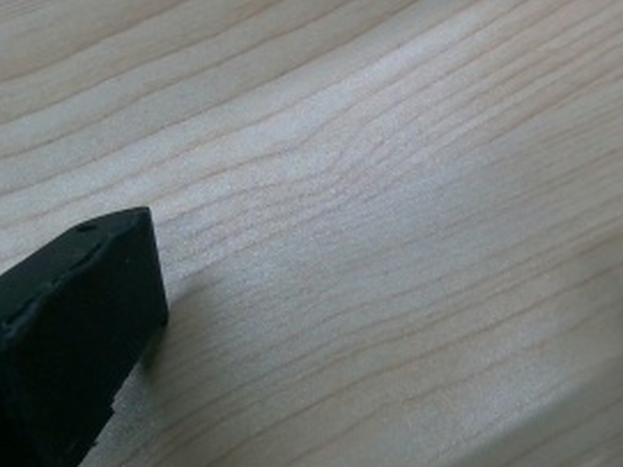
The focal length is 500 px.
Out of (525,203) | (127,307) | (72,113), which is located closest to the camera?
(127,307)

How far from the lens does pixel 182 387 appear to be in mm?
98

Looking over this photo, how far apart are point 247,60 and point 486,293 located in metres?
0.080

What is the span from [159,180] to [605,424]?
0.104 m

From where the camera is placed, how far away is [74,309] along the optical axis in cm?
6.9

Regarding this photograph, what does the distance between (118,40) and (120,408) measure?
0.089 metres

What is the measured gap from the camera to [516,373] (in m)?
0.091

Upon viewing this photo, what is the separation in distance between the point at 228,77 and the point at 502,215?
73 mm

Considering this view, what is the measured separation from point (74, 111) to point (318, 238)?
0.067 m

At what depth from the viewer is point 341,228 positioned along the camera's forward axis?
0.349 ft

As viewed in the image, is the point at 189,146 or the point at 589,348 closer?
the point at 589,348

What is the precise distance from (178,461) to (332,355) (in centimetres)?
3.3

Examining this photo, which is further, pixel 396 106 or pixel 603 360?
pixel 396 106

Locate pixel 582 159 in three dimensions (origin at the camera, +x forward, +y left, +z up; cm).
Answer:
(10.7, -6.2, 1.7)

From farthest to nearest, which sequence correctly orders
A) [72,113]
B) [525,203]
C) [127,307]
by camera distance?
[72,113], [525,203], [127,307]

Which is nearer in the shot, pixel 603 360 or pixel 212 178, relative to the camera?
pixel 603 360

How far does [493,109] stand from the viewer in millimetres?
114

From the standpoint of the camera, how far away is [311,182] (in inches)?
4.38

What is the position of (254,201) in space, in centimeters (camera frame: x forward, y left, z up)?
(11.1, 1.2, 0.7)

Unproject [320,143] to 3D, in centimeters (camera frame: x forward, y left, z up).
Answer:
(11.5, -0.2, 2.0)

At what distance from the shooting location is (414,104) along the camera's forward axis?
0.117 metres

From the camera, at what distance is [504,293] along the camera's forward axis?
97 mm

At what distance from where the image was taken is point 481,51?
0.121m
